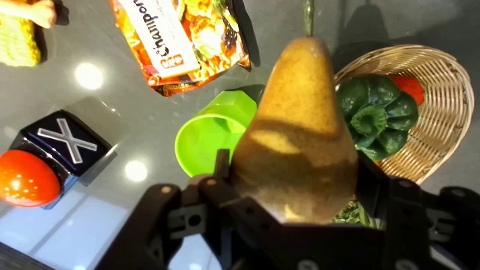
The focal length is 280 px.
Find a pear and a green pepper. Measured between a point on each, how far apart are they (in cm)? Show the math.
Pear: at (295, 158), depth ≈ 12.7 cm
Green pepper: at (379, 108), depth ≈ 24.2 cm
Difference across the image ≈ 10.3 cm
Depth difference = 24.2 − 12.7 = 11.5 cm
Straight-line distance = √(difference across the image² + depth difference²) = √(10.3² + 11.5²) = 15.4 cm
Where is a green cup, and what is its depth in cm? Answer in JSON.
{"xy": [212, 131], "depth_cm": 36.8}
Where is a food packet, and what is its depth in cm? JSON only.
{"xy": [182, 35], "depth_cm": 30.8}
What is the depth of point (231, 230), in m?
0.096
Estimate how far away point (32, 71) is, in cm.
40.2
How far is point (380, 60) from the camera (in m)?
0.278
